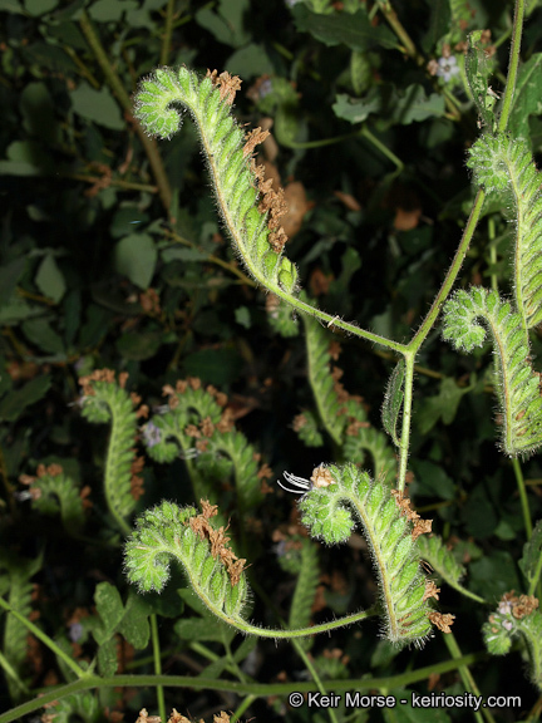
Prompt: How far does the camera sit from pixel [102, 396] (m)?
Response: 0.292m or so.

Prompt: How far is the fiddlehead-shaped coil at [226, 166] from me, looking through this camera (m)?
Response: It's about 0.188m away.

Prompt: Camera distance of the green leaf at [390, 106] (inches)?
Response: I'd say 11.7in.

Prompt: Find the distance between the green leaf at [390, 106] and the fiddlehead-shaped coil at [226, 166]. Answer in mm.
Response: That's roughly 122mm.

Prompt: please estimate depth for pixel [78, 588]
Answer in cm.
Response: 38.5cm from the camera.

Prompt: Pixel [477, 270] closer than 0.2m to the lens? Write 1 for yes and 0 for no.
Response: 0

